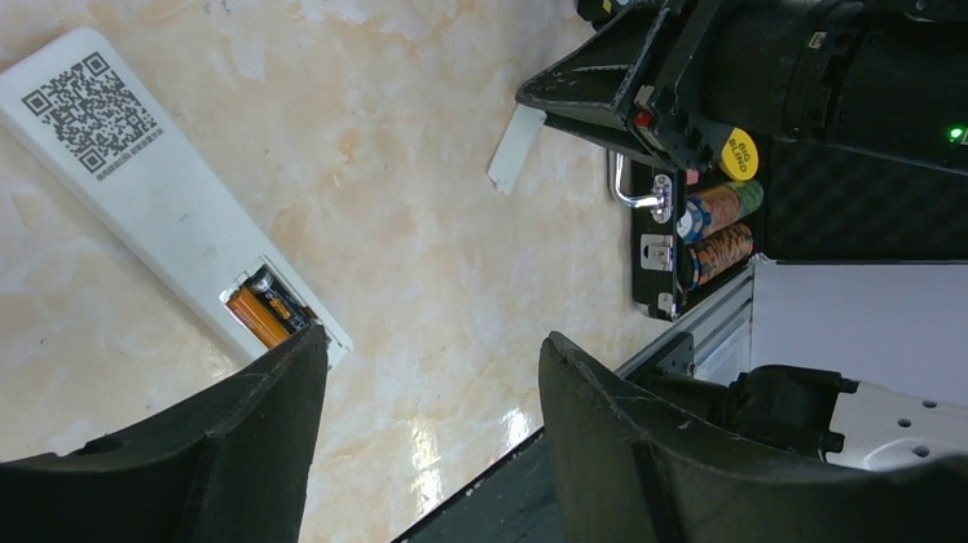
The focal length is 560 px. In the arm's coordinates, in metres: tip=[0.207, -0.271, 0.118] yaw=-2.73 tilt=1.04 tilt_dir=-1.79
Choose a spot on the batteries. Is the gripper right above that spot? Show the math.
Batteries: pixel (265, 312)
Spot straight below the gripper: (264, 308)
Error right in the image ≈ 0.001 m
Error up in the image ≈ -0.002 m
Image right, in the arm's axes = (cos(yaw), sin(yaw)) = (cos(-2.73), sin(-2.73)) = (-0.916, -0.400)
Image up, in the arm's axes = (-sin(yaw), cos(yaw)) = (0.400, -0.916)
Move = error right · image right + error up · image up = 0.001 · (-0.916, -0.400) + (-0.002) · (0.400, -0.916) = (-0.002, 0.001) m
New position = tip + move = (0.207, -0.271) + (-0.002, 0.001) = (0.205, -0.270) m
Distance to move = √((-0.002)² + 0.001²) = 0.002 m
Lined up (within 0.02 m)? 0.002 < 0.02, so yes
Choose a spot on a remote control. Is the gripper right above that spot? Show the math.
Remote control: pixel (149, 202)
Spot straight below the gripper: (264, 308)
Error right in the image ≈ -0.040 m
Error up in the image ≈ 0.038 m
Image right, in the arm's axes = (cos(yaw), sin(yaw)) = (cos(-2.73), sin(-2.73)) = (-0.916, -0.400)
Image up, in the arm's axes = (-sin(yaw), cos(yaw)) = (0.400, -0.916)
Move = error right · image right + error up · image up = -0.040 · (-0.916, -0.400) + 0.038 · (0.400, -0.916) = (0.052, -0.019) m
New position = tip + move = (0.207, -0.271) + (0.052, -0.019) = (0.259, -0.290) m
Distance to move = √(0.052² + (-0.019)²) = 0.055 m
Lined up (within 0.02 m)? 0.055 ≥ 0.02, so no
